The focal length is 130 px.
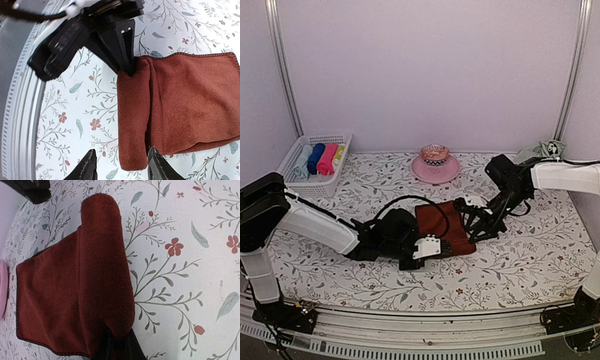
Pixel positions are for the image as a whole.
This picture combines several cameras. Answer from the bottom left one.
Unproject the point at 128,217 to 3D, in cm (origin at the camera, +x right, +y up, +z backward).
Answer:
(1.1, 5.9, -14.1)

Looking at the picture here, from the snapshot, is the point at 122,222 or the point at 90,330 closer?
the point at 90,330

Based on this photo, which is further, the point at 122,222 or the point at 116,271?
the point at 122,222

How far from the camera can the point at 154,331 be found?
10.0 centimetres

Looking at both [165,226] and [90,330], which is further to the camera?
[165,226]

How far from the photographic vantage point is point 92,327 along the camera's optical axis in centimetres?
8.7

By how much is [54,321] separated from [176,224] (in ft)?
0.565

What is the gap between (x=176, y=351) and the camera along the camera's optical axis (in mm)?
86

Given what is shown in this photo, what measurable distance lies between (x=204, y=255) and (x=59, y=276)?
0.523 ft

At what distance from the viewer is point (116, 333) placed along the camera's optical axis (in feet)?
0.258

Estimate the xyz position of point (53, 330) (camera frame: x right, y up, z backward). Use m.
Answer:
(-0.076, -0.072, -0.124)

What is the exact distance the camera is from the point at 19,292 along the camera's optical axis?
179mm

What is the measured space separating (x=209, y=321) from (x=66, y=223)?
0.226 m

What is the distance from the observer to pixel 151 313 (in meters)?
0.106

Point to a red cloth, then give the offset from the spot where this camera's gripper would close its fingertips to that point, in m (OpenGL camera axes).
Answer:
(108,274), offset (-0.007, 0.048, 0.004)

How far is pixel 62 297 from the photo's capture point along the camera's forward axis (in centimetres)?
13.5

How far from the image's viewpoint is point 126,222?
5.56 inches

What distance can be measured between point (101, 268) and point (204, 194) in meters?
0.141
